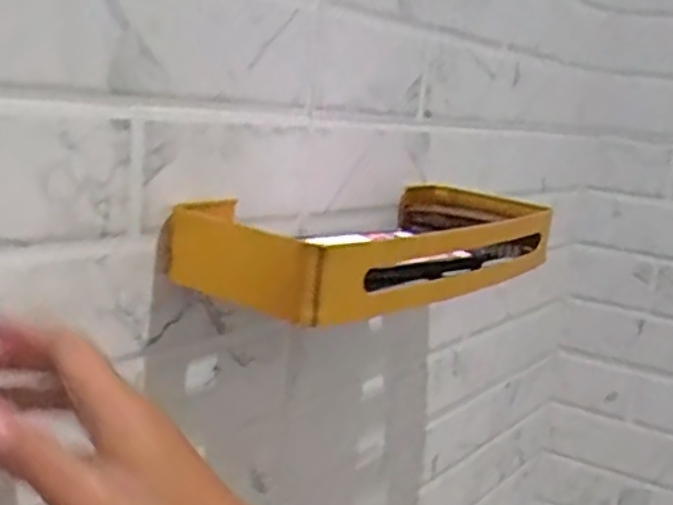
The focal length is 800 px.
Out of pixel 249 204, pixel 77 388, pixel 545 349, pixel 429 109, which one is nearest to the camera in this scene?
pixel 77 388

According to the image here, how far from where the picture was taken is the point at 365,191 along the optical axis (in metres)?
0.630

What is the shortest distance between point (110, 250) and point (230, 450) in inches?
7.54

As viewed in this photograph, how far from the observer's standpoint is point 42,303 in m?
0.414

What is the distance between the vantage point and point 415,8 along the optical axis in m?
0.653

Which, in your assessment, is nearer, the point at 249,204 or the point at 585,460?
the point at 249,204

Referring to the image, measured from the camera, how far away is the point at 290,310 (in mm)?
423

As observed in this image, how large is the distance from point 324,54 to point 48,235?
0.239m

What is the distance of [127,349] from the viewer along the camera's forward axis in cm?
46.5

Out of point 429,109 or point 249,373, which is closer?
point 249,373

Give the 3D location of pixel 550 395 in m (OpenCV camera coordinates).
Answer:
(0.297, 0.199, 1.097)

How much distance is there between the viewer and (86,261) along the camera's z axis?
43.3 cm

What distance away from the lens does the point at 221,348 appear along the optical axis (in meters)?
0.530

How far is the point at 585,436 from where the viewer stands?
1086 millimetres

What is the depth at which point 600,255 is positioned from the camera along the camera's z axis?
104.8 cm

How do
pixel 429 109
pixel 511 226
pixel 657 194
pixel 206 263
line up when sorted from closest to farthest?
pixel 206 263 < pixel 511 226 < pixel 429 109 < pixel 657 194

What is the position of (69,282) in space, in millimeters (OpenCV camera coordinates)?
(-142, 16, 427)

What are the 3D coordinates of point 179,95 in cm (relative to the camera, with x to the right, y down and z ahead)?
(-9.1, -9.1, 46.4)

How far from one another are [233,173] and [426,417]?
394 mm

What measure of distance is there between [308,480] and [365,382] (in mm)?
95

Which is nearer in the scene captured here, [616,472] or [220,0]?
[220,0]

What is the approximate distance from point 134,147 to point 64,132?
0.044 m

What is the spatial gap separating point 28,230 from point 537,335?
82.6 centimetres
